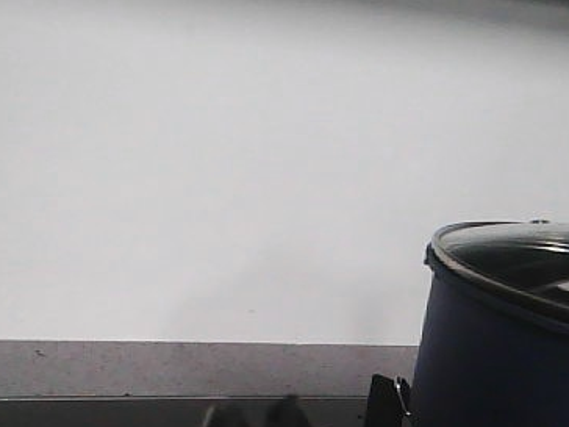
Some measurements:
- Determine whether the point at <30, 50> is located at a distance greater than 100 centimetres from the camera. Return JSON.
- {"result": false}
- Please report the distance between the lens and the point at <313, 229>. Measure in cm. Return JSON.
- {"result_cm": 58.2}
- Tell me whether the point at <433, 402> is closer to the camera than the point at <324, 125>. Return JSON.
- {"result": true}
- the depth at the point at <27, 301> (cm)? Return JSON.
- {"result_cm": 53.6}
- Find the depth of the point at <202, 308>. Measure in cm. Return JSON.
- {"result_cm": 57.6}
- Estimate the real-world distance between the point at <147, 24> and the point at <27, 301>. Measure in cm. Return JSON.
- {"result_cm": 20.8}
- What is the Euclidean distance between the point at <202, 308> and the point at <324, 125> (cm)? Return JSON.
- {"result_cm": 16.3}
